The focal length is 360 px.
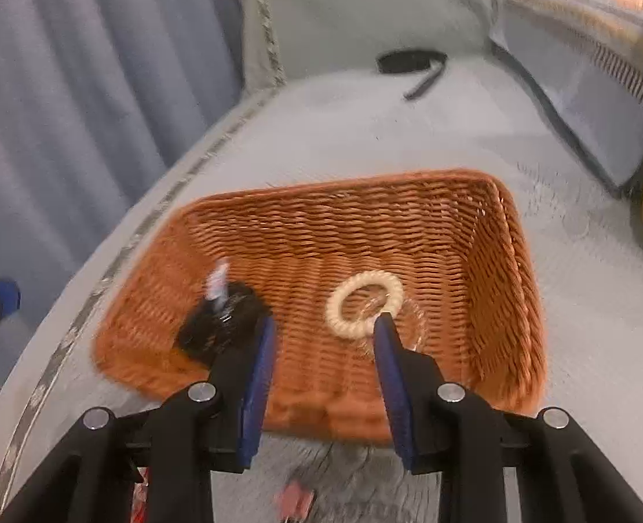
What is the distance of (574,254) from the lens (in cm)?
25.3

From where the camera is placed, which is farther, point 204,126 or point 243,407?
point 204,126

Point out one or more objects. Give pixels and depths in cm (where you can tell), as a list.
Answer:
- orange wicker basket [444,211]: 26.5 cm
- cream spiral hair tie [364,302]
- pink clip [292,499]: 16.8 cm

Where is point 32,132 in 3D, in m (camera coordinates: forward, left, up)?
(0.461, 0.531, 0.224)

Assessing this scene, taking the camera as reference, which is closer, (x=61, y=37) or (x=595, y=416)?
(x=595, y=416)

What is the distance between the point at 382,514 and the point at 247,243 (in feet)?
0.841

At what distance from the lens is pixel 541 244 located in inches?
10.64

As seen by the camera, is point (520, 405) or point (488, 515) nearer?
point (488, 515)

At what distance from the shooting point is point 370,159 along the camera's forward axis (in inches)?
17.52

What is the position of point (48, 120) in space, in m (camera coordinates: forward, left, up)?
(0.472, 0.500, 0.245)

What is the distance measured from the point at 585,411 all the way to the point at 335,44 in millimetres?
1014

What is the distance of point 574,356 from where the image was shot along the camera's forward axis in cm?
19.2

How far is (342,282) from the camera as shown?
273 mm

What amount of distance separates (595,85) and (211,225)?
495mm

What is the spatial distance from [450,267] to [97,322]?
0.374m

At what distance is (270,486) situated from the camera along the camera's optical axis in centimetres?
18.6

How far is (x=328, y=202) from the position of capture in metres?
0.289

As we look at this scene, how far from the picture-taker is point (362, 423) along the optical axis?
14.6cm
